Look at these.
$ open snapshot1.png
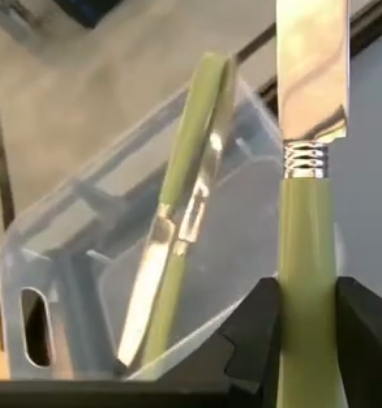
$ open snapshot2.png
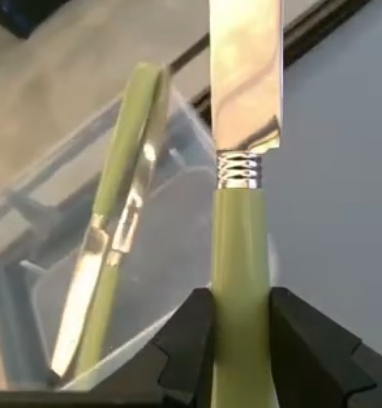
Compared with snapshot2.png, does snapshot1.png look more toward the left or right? left
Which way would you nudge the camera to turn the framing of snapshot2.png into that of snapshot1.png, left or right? left
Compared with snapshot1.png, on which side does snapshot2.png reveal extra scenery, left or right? right
